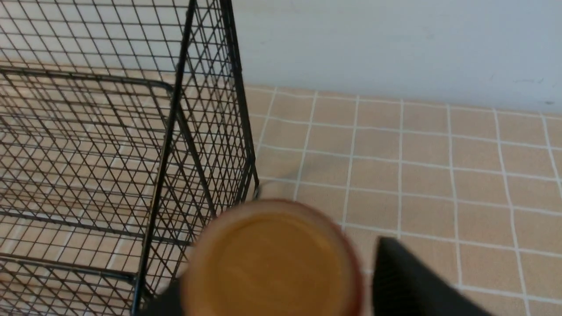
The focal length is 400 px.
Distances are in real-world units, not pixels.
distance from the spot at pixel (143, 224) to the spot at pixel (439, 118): 0.332 m
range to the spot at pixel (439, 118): 0.450 m
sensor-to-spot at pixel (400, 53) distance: 0.432 m
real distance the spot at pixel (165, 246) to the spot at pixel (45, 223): 0.131 m
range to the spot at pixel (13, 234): 0.368 m
